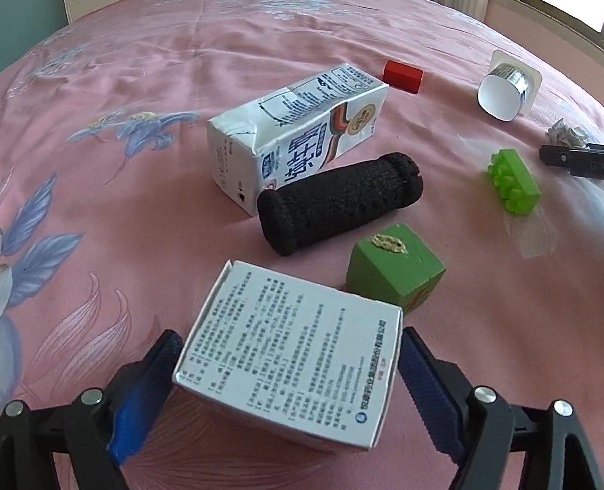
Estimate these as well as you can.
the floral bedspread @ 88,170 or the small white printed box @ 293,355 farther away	the floral bedspread
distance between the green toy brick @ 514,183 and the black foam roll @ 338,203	12.7 centimetres
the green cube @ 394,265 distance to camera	12.0 centimetres
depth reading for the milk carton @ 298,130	14.7 centimetres
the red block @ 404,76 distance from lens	27.1 centimetres
